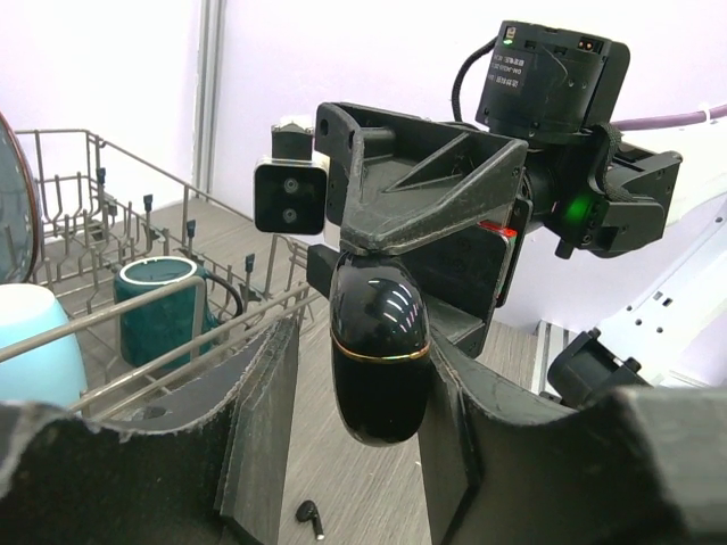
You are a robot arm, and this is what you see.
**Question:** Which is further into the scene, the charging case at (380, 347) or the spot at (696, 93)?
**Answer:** the spot at (696, 93)

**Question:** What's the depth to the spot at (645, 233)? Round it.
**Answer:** 27 centimeters

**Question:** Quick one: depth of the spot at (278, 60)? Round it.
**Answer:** 79 centimeters

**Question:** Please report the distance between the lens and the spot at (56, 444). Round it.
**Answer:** 4 centimeters

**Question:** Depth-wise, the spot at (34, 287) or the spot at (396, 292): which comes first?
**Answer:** the spot at (396, 292)

